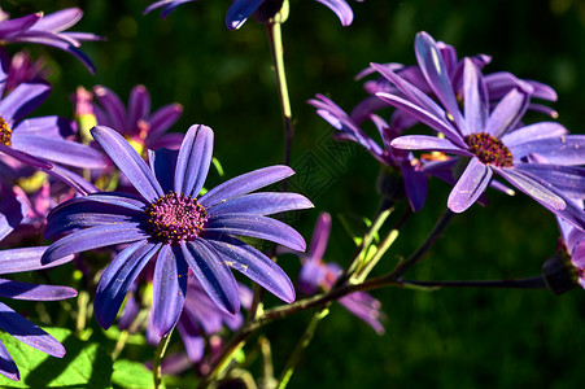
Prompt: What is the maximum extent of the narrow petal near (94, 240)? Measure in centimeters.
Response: about 1.7 cm

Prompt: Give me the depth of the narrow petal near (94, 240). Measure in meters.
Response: about 0.182 m

